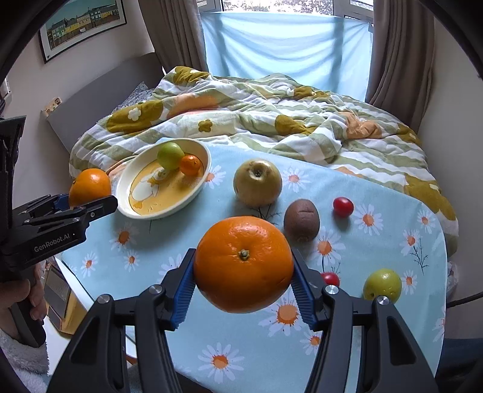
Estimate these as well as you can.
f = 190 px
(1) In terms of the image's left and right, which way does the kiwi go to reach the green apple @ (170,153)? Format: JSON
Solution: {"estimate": "left"}
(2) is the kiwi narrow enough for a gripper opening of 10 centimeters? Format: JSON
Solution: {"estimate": true}
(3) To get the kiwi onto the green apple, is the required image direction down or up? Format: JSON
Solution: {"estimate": "up"}
